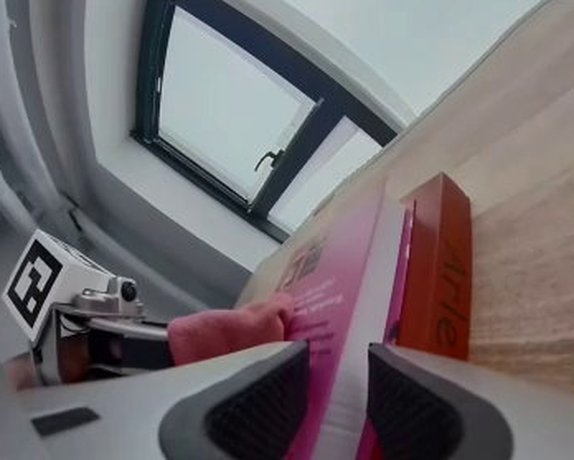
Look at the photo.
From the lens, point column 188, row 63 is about 97 centimetres away.
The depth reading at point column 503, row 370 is 8 centimetres.
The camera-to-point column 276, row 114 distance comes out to 102 centimetres.
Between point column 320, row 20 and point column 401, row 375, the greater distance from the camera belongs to point column 320, row 20.
